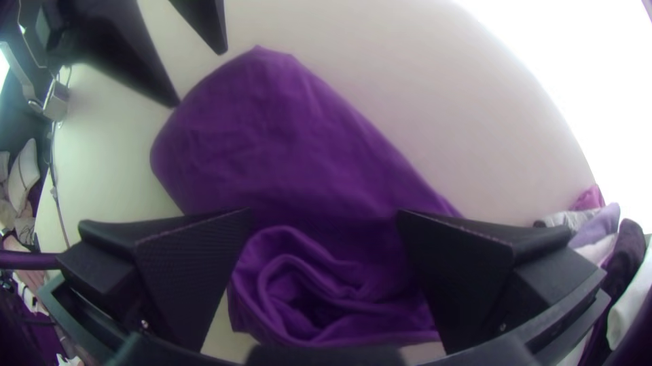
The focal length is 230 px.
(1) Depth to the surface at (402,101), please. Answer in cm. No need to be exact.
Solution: 22 centimeters
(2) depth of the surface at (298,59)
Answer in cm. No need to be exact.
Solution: 23 centimeters
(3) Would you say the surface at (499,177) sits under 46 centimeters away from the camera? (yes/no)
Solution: Yes
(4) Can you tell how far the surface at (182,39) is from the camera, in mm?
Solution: 252 millimeters
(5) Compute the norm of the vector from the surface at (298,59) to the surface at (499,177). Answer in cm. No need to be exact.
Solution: 25 centimeters
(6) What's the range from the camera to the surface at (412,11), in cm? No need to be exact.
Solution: 25 centimeters
